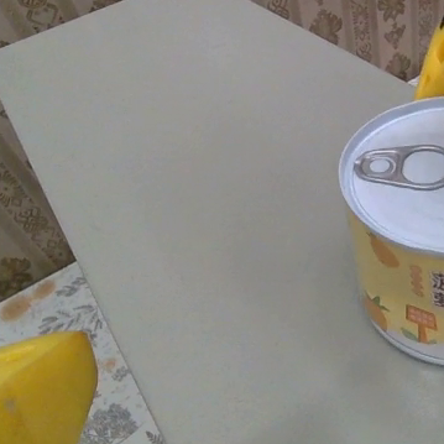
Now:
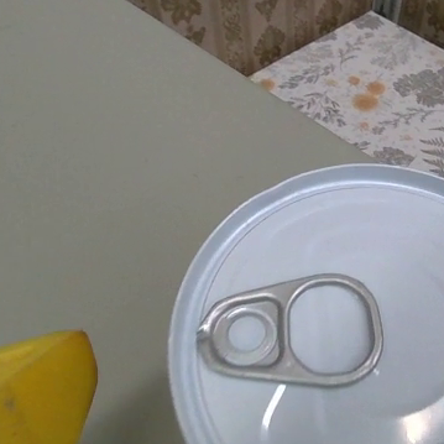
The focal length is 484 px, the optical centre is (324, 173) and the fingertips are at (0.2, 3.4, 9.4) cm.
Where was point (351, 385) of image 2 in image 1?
[436, 189]
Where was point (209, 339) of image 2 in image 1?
[359, 166]
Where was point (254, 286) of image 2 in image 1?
[386, 147]
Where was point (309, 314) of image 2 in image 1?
[415, 162]
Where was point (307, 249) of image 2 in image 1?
[418, 135]
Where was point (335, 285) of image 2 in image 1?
[432, 150]
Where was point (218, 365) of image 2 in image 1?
[363, 176]
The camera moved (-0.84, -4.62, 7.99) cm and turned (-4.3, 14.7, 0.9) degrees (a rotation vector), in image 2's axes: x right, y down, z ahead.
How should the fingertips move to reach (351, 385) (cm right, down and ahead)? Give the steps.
In image 1: (436, 189)
Lens distortion: small
Without the rotation = (436, 189) rotated by (4.3, -14.7, -0.9) degrees = (310, 152)
Parallax in y = 152 - 385 = -233 px
Pixels from centre = 152 - 173 = -21 px
Depth = (focal length × move down - pixels from centre × move ahead) / parallax = (484 × (-4.62) - (-21) × 7.99) / (-233) = (-2236.08 - (-167.79)) / (-233) = -2068.29 / (-233) = 8.9 cm
Right of the camera = (x - centre x) × depth / focal length = (351 - 324) × 8.9 / 484 = 0.5 cm
Down from the camera = (y - centre y) × depth / focal length = (385 - 173) × 8.9 / 484 = 3.9 cm
Offset = (right, down, depth) - fingertips = (0.5, 3.9, 8.9) - (0.2, 3.4, 9.4) = (0.3, 0.5, -0.5) cm
Between the fingers? yes
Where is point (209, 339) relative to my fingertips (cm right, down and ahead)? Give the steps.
In image 1: (359, 166)
Lens distortion: small
Without the rotation = (359, 166) rotated by (4.3, -14.7, -0.9) degrees = (233, 129)
Parallax in y = 129 - 339 = -210 px
Pixels from centre = 129 - 173 = -44 px
Depth = (focal length × move down - pixels from centre × move ahead) / parallax = (484 × (-4.62) - (-44) × 7.99) / (-210) = (-2236.08 - (-351.56)) / (-210) = -1884.52 / (-210) = 9.0 cm
Right of the camera = (x - centre x) × depth / focal length = (209 - 324) × 9.0 / 484 = -2.1 cm
Down from the camera = (y - centre y) × depth / focal length = (339 - 173) × 9.0 / 484 = 3.1 cm
Offset = (right, down, depth) - fingertips = (-2.1, 3.1, 9.0) - (0.2, 3.4, 9.4) = (-2.3, -0.3, -0.4) cm
Between the fingers? maybe
